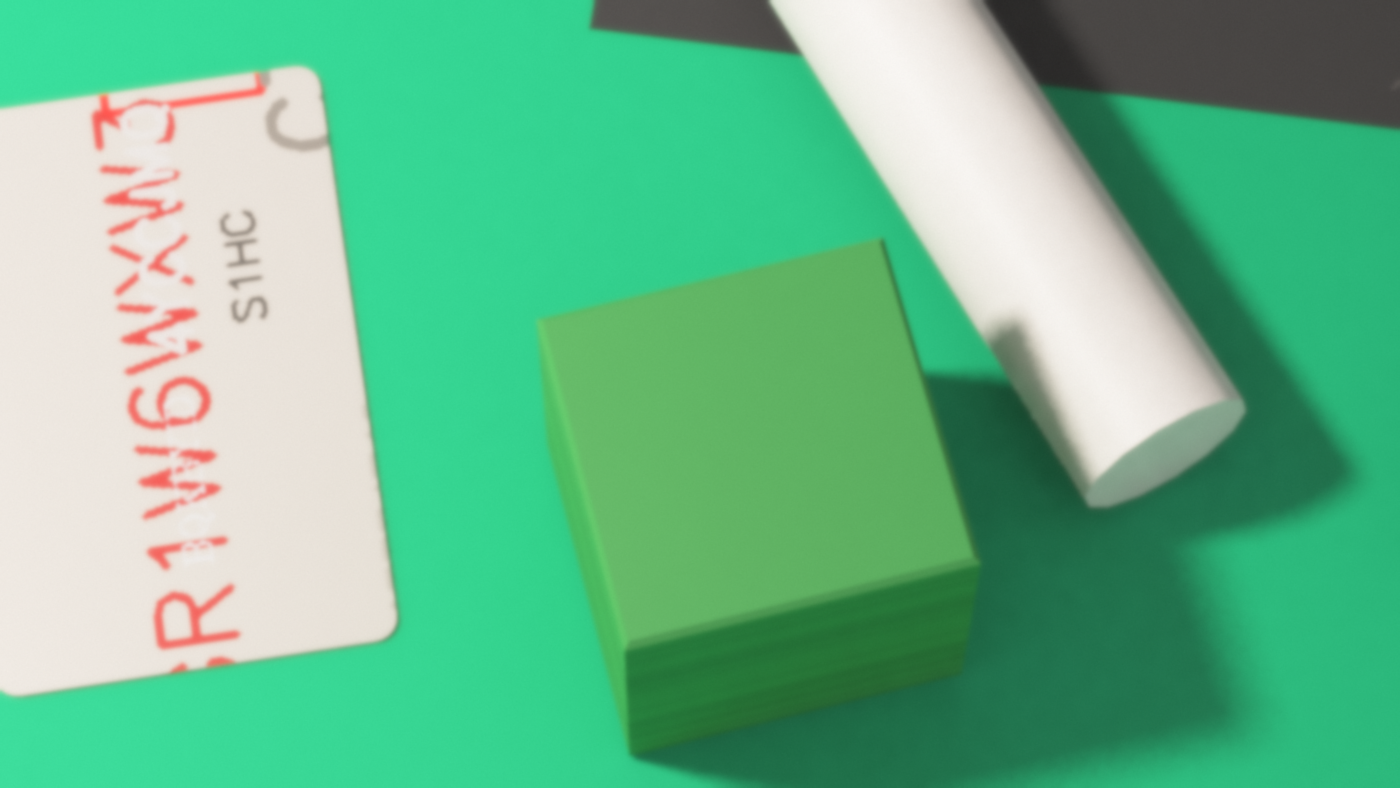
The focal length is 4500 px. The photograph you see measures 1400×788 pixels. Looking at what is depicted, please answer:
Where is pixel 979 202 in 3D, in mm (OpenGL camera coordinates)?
(37, 26, -601)

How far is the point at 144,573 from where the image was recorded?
1.987 ft

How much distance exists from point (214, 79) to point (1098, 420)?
13.6 cm

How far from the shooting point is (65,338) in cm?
61.8

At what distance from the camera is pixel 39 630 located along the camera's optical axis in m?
0.603

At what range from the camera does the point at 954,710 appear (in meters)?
0.599

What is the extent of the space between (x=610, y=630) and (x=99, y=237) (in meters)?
0.102

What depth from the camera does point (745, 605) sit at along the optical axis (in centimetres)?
55.6

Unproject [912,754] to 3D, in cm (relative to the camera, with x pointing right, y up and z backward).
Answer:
(2.8, -4.8, -59.7)

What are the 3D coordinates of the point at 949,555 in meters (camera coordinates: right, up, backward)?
(0.031, -0.020, -0.559)

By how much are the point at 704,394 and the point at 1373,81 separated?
0.405 feet

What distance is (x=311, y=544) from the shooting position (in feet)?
1.992

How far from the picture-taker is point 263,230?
2.048ft

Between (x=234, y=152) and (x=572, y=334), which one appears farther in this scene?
(x=234, y=152)

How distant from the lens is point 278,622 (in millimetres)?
603

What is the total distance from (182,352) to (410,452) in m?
0.035

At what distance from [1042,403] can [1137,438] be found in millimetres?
16

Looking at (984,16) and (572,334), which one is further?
(984,16)

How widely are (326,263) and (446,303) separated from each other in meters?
0.018

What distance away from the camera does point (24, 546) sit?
0.607 meters
